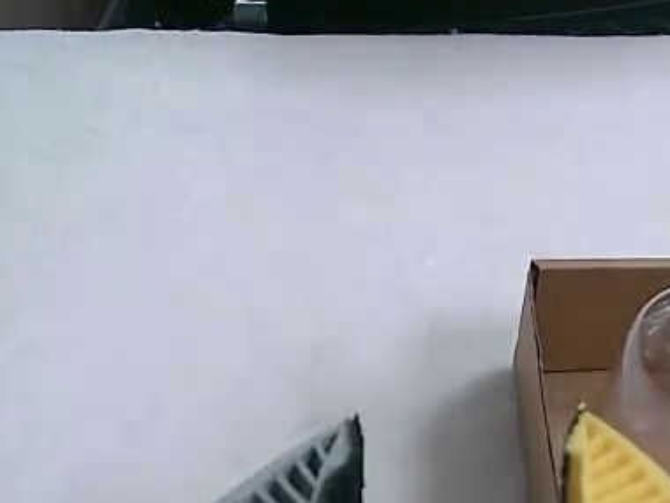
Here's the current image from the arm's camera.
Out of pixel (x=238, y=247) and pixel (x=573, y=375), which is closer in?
It's pixel (x=573, y=375).
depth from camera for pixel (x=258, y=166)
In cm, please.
Somewhere near 40.6 centimeters.
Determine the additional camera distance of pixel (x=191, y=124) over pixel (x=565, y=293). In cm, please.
It's 16.2 centimeters deeper.
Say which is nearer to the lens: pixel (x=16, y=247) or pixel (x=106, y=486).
Pixel (x=106, y=486), it seems.
